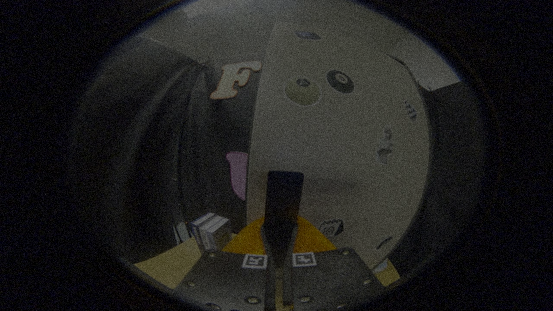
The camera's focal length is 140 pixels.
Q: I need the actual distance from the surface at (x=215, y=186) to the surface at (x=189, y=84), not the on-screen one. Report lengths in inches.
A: 29.5
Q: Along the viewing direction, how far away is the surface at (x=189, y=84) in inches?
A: 24.7
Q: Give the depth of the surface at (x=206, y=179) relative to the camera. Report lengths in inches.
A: 25.6
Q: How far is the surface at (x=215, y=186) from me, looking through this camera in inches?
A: 25.4
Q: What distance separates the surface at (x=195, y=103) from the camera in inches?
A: 26.1
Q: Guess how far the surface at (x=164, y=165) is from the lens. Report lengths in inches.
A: 22.8
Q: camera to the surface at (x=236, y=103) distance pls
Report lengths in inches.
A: 24.8
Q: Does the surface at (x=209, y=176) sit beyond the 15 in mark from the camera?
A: Yes
